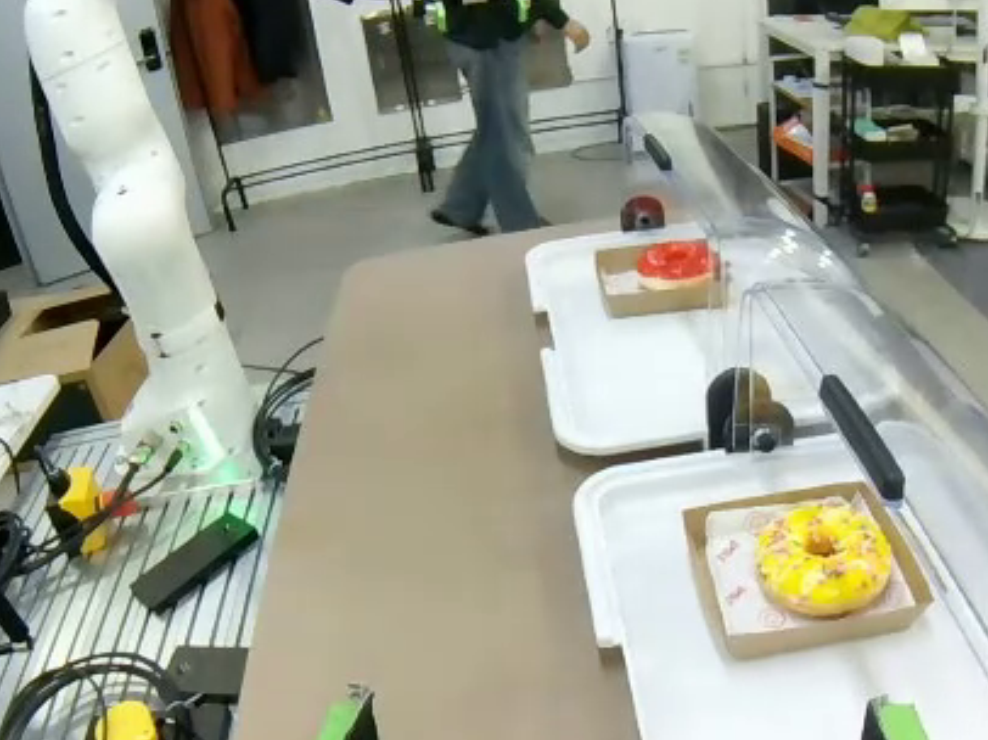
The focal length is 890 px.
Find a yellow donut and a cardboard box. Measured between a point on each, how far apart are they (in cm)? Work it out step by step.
Yellow donut: at (826, 561), depth ≈ 57.5 cm
Cardboard box: at (874, 621), depth ≈ 54.7 cm
Difference in the image plane ≈ 4.6 cm
Depth difference = 57.5 - 54.7 = 2.8 cm
Distance = √(difference in the image plane² + depth difference²) = √(4.6² + 2.8²) = 5.4 cm
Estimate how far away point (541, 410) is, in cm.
82.7
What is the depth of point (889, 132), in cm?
283.7
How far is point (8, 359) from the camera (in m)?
2.364
